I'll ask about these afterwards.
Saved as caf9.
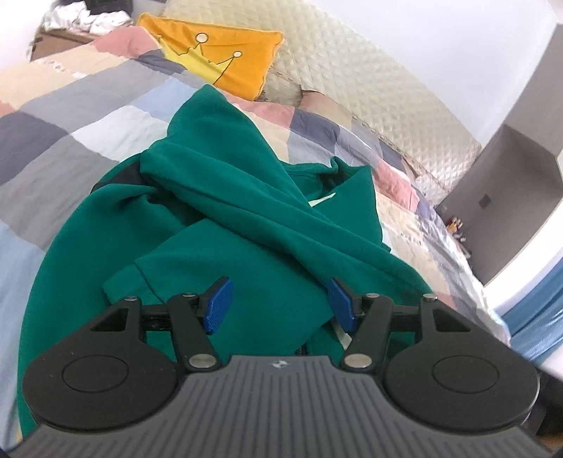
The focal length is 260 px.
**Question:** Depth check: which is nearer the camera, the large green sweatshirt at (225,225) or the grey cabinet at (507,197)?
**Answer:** large green sweatshirt

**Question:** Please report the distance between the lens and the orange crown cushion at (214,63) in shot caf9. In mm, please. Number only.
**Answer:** 818

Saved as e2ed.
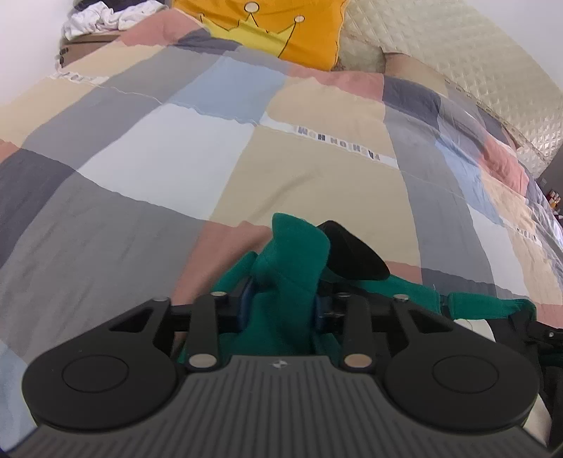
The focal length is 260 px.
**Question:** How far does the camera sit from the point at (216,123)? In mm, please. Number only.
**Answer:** 348

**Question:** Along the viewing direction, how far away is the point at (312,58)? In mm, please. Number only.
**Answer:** 666

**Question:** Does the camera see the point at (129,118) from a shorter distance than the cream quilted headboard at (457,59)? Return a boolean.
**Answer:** True

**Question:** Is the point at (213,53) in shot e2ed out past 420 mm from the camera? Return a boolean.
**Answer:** True

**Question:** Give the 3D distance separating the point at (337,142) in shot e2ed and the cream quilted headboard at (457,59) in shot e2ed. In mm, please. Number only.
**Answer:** 798

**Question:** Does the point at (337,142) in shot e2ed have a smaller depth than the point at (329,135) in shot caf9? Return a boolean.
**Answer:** True

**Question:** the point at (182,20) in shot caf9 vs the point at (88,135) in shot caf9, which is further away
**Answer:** point at (182,20) in shot caf9

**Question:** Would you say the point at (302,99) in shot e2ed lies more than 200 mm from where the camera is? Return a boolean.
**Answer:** True

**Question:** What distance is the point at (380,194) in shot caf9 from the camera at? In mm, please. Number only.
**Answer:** 904

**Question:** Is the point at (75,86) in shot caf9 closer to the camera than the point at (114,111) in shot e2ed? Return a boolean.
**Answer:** False

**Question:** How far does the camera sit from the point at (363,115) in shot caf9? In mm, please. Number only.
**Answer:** 1121

